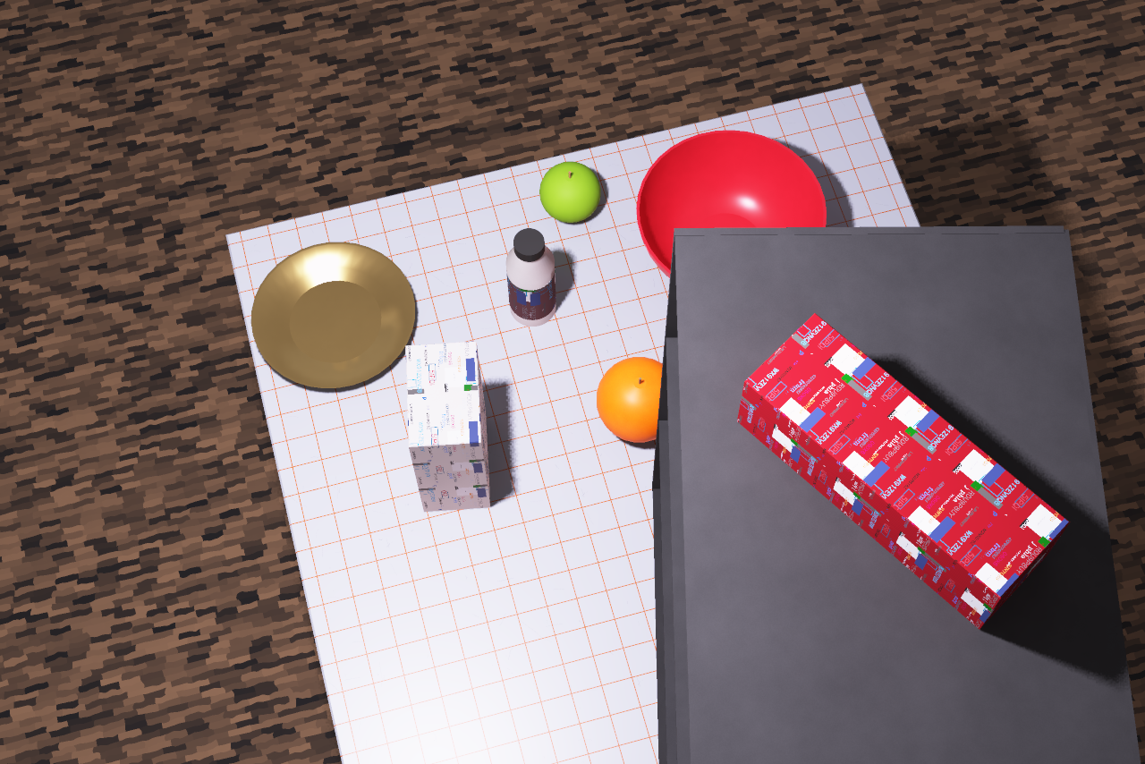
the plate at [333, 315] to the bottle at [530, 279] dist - 0.2 metres
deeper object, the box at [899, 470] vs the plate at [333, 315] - the plate
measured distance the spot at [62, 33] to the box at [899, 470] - 2.0 metres
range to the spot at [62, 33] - 2.8 metres
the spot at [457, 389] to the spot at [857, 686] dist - 0.6 metres
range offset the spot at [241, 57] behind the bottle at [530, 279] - 1.0 metres
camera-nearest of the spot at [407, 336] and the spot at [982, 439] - the spot at [982, 439]
